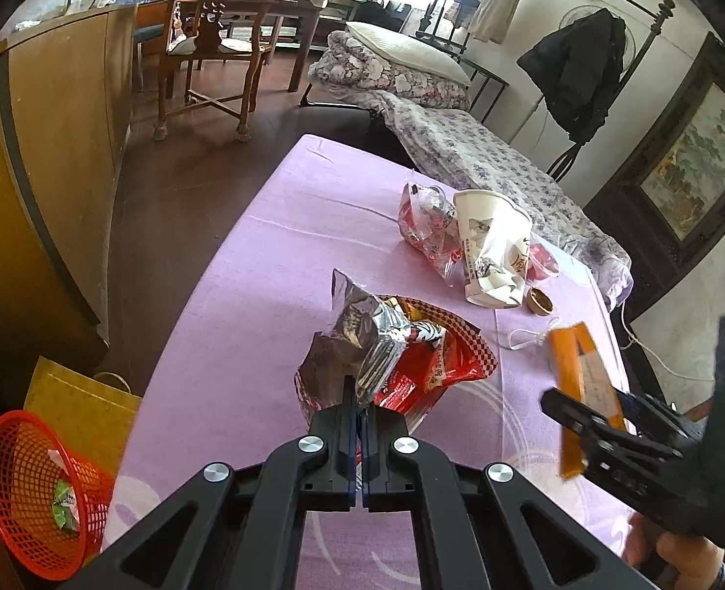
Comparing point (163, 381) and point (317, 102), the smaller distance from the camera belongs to point (163, 381).
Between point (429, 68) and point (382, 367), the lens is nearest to point (382, 367).
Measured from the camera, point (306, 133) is 1.33 meters away.
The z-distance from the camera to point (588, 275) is 0.39 meters.
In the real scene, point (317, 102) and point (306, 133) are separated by 0.47 meters, point to point.
